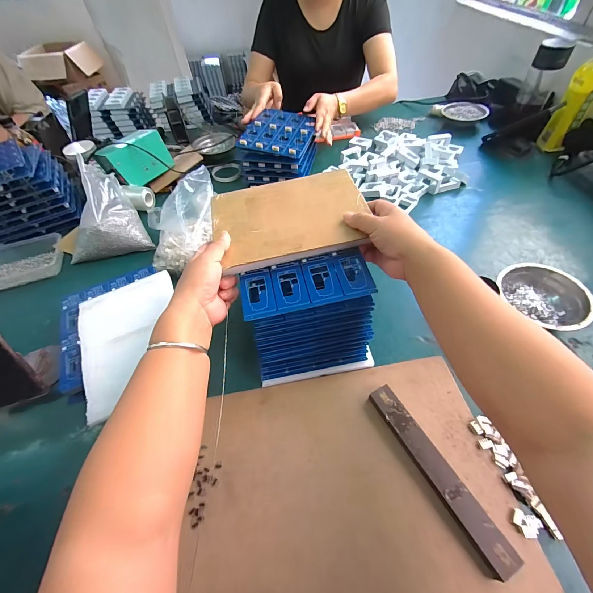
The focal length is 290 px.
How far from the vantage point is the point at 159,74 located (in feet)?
5.32

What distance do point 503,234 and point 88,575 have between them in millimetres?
751

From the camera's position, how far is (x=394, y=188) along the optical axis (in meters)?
0.68

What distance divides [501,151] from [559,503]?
33.58 inches

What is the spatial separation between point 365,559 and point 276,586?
3.80 inches

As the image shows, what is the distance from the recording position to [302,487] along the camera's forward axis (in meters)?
0.35

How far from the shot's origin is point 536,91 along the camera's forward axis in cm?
74.1

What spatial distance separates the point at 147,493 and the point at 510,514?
0.38 metres

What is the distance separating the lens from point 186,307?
315mm

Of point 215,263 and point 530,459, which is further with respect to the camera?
point 215,263

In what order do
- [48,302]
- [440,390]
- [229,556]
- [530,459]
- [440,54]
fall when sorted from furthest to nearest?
1. [440,54]
2. [48,302]
3. [440,390]
4. [229,556]
5. [530,459]

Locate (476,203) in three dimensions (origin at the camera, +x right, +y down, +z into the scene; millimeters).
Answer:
(408, -211, 652)

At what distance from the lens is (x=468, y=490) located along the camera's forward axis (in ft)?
1.06

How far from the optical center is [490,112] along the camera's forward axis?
0.81 metres

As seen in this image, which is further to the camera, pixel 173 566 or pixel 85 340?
pixel 85 340

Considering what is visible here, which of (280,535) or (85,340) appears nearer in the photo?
(280,535)

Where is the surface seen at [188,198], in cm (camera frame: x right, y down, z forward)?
(-21.5, -19.5, 57.3)

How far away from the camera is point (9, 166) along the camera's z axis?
1.956 feet

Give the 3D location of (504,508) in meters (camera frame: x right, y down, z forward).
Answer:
(0.234, 0.238, 0.322)

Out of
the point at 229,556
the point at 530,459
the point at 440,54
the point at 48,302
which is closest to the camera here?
the point at 530,459

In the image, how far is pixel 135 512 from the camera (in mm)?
212

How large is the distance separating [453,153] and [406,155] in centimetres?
13.4

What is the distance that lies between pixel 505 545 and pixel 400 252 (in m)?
0.32
